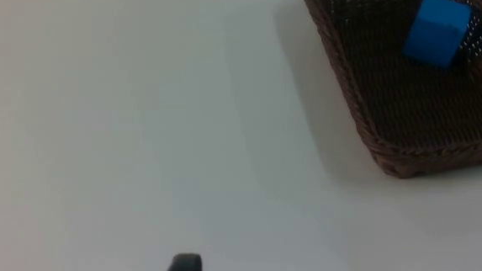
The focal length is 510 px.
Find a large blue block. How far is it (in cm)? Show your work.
Pixel: (438, 30)
Edges: (413, 22), (462, 40)
Apparent size = sqrt((462 - 413)^2 + (40 - 22)^2) = 52 px
Physical size ≈ 5.1 cm
Depth = focal length * physical size / apparent size = 510 * 5.1 / 52 = 50.0 cm
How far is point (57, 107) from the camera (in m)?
0.56
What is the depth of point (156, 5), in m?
0.67
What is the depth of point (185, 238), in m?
0.45
